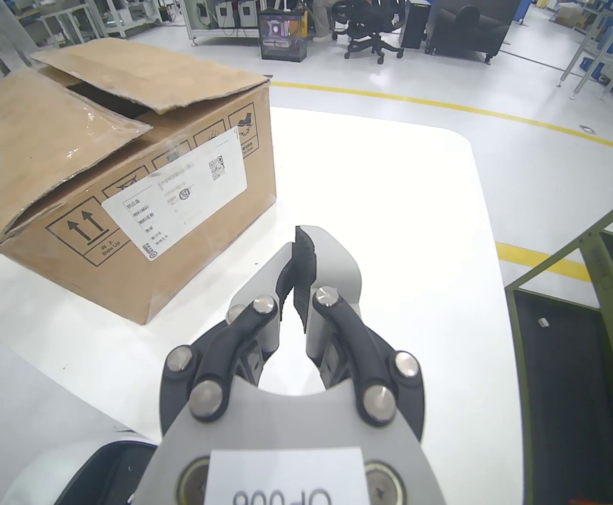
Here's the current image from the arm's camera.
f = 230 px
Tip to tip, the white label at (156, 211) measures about 5.1 in.
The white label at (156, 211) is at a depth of 7.7 in.
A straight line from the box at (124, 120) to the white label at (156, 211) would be 2.8 in long.
